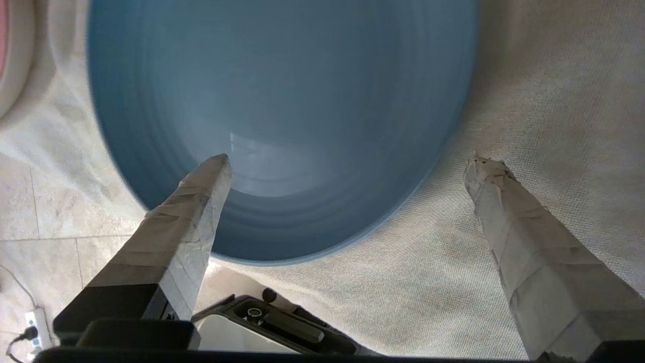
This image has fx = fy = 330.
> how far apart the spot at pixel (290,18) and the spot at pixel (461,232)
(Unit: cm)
12.4cm
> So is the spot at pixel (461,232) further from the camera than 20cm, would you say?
No
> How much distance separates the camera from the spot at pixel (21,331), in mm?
1188mm
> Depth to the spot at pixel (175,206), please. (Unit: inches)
3.8in
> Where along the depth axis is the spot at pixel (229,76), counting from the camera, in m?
0.171m
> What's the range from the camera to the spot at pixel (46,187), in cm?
106.1cm
